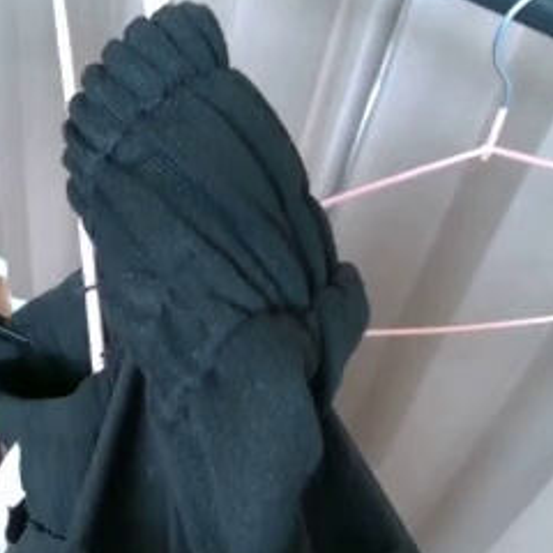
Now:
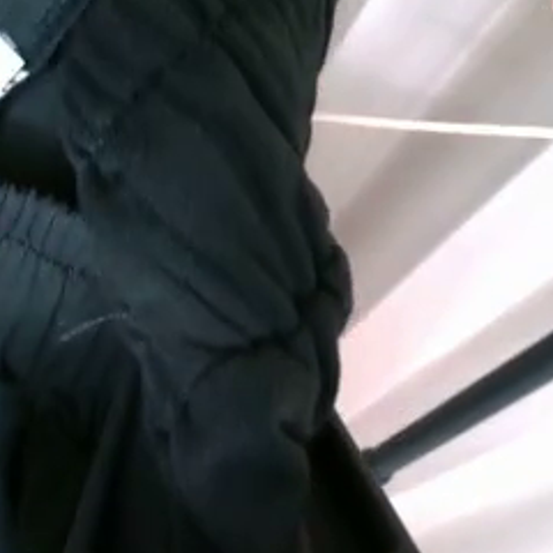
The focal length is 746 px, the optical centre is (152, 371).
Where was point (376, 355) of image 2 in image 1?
out of view
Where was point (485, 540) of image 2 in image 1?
out of view
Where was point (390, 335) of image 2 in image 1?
out of view
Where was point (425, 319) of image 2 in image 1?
out of view
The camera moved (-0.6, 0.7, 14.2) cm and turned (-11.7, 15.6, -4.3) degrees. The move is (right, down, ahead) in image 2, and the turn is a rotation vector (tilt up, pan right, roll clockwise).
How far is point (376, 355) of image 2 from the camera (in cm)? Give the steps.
In image 1: out of view, so can't triangulate
Estimated depth ≈ 102.8 cm
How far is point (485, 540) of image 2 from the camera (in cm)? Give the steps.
In image 1: out of view, so can't triangulate
Estimated depth ≈ 109.0 cm
